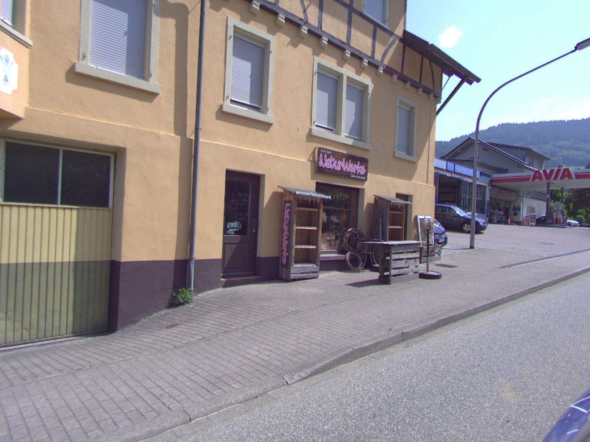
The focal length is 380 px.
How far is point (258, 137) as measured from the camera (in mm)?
7913

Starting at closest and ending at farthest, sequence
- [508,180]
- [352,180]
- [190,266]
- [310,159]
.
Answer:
[190,266]
[310,159]
[352,180]
[508,180]

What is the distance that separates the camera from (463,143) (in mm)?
47626

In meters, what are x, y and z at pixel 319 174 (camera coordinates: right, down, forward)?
(0.57, -1.07, 9.13)

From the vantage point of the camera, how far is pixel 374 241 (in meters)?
9.73

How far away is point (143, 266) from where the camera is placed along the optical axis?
625 cm

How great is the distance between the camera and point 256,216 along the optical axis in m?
8.11

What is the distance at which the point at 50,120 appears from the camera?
526 centimetres

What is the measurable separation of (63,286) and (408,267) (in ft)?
21.9

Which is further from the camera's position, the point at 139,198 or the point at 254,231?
the point at 254,231

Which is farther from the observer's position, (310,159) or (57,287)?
(310,159)

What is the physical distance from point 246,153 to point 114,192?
2.64 m

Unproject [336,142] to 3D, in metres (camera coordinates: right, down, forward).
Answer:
(1.01, -1.88, 9.52)

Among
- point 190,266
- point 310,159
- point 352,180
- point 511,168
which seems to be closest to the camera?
point 190,266

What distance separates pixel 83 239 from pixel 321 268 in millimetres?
5296

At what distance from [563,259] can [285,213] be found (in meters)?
11.1

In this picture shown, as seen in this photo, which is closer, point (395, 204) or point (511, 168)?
point (395, 204)

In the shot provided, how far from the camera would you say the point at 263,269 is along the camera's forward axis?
804 cm

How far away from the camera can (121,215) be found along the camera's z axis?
608cm

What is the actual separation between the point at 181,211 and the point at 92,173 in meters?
1.55

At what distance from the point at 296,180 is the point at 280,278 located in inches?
84.9

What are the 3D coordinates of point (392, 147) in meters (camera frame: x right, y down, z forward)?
(2.86, -2.07, 11.29)

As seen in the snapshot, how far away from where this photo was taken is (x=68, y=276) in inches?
226
